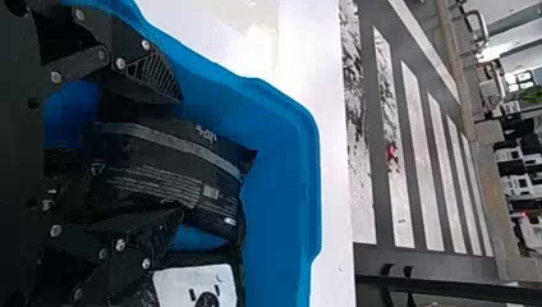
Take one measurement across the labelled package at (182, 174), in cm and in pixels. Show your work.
Actual size ≈ 11.2 cm
Edge pixels: (83, 154), (240, 186)
Apparent size = √((240 − 83)² + (186 − 154)²) = 160 px
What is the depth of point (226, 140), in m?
0.223
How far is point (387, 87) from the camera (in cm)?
288.8
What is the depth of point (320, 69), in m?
0.425
